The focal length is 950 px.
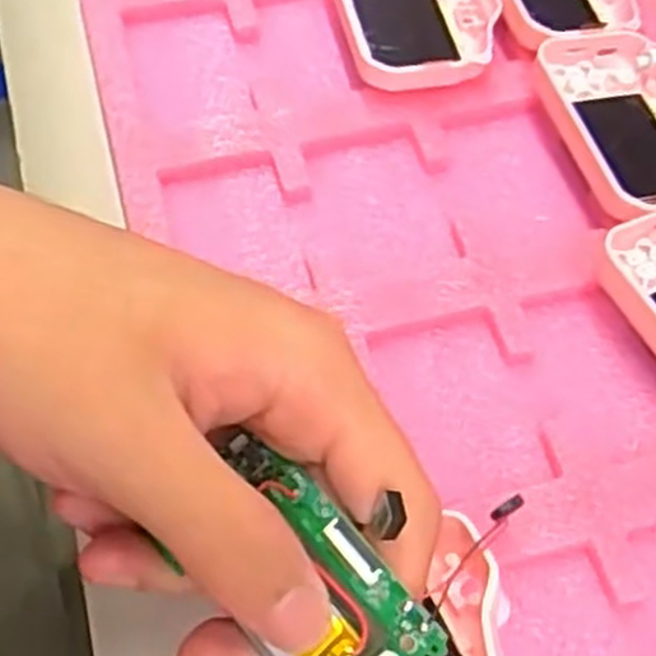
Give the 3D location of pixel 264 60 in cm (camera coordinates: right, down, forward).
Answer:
(-2.5, -10.7, 39.1)

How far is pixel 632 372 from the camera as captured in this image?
314 mm

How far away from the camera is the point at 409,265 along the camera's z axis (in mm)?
330

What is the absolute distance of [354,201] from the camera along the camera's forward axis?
1.154ft

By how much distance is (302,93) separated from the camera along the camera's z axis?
37.7 centimetres

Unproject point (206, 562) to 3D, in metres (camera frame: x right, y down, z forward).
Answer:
(-0.025, 0.048, 0.190)

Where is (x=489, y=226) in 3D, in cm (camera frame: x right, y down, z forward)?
(5.8, -3.6, 34.0)

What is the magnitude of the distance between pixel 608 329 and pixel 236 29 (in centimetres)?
19.5

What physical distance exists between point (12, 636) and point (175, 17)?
0.269m

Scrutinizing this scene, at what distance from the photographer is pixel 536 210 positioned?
13.63 inches

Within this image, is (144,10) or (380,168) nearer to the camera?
(380,168)

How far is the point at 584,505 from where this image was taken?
0.914 feet

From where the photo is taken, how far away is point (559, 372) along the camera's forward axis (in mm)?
314

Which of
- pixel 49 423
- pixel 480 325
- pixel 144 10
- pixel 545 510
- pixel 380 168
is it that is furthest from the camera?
pixel 144 10

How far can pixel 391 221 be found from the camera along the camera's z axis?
345mm

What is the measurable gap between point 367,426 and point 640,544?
0.115 metres

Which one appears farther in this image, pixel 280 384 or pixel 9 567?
pixel 9 567

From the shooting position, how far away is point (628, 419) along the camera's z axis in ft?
0.986

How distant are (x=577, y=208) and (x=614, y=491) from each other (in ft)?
0.368

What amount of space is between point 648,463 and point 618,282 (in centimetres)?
5.9

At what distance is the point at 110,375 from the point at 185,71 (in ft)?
0.726

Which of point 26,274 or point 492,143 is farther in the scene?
point 492,143

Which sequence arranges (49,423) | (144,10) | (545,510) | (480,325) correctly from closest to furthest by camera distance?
(49,423), (545,510), (480,325), (144,10)
